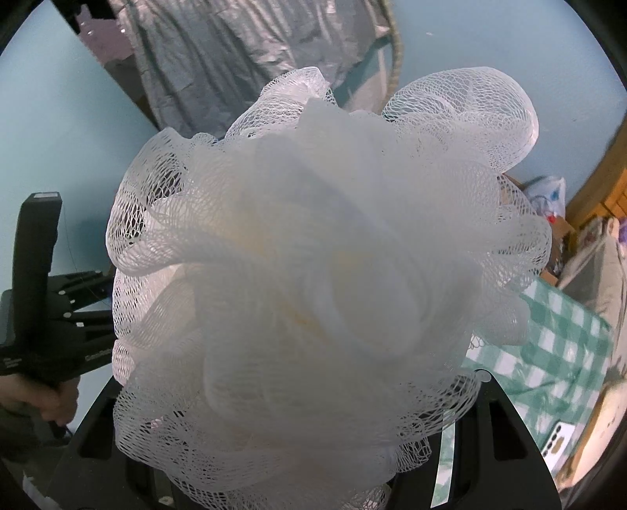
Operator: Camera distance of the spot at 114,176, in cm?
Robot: 31.7
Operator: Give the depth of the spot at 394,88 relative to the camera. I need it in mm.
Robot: 844
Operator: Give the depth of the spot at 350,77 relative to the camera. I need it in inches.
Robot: 30.4
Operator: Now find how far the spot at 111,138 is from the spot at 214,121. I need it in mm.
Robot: 208
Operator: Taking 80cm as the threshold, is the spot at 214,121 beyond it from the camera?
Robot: No.
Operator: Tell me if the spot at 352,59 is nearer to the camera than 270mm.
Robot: No.
